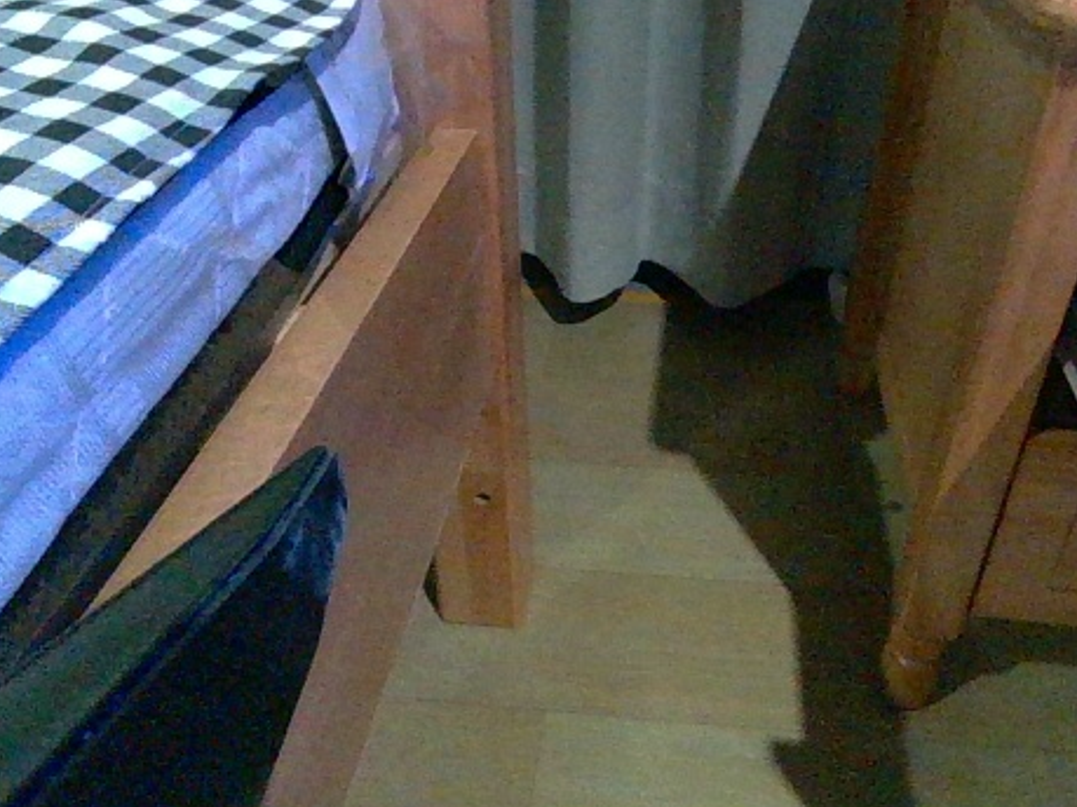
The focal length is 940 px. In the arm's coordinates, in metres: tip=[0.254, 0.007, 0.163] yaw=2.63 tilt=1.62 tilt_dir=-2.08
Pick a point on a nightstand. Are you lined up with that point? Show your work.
Nightstand: at (1054, 137)
Spot straight below the gripper: below the image
Gap right in the image ≈ 0.179 m
Gap up in the image ≈ 0.309 m
Image right, in the arm's axes = (cos(yaw), sin(yaw)) = (cos(2.63), sin(2.63)) = (-0.872, 0.490)
Image up, in the arm's axes = (-sin(yaw), cos(yaw)) = (-0.490, -0.872)
Move = gap right × image right + gap up × image up = 0.179 × (-0.872, 0.490) + 0.309 × (-0.490, -0.872) = (-0.307, -0.182) m
Target = tip + move = (0.254, 0.007) + (-0.307, -0.182) = (-0.053, -0.175) m
Distance to move = √((-0.307)² + (-0.182)²) = 0.357 m
Lined up (within 0.02 m)? 0.357 ≥ 0.02, so no
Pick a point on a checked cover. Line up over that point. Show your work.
Checked cover: at (66, 66)
Spot straight below the gripper: below the image
Gap right in the image ≈ -0.170 m
Gap up in the image ≈ 0.188 m
Image right, in the arm's axes = (cos(yaw), sin(yaw)) = (cos(2.63), sin(2.63)) = (-0.872, 0.490)
Image up, in the arm's axes = (-sin(yaw), cos(yaw)) = (-0.490, -0.872)
Move = gap right × image right + gap up × image up = -0.170 × (-0.872, 0.490) + 0.188 × (-0.490, -0.872) = (0.056, -0.247) m
Target = tip + move = (0.254, 0.007) + (0.056, -0.247) = (0.310, -0.240) m
Distance to move = √(0.056² + (-0.247)²) = 0.253 m
Lined up already (within 0.02 m)? 0.253 ≥ 0.02, so no
